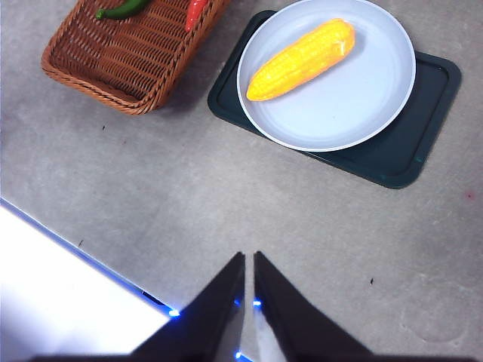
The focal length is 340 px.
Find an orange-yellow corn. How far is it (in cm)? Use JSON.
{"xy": [327, 44], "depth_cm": 37.6}
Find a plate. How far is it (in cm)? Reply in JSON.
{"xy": [336, 111], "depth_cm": 39.9}
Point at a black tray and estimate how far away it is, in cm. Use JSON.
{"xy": [391, 157], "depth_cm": 37.2}
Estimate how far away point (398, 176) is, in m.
0.362
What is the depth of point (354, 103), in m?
0.396
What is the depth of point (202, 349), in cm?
6.6
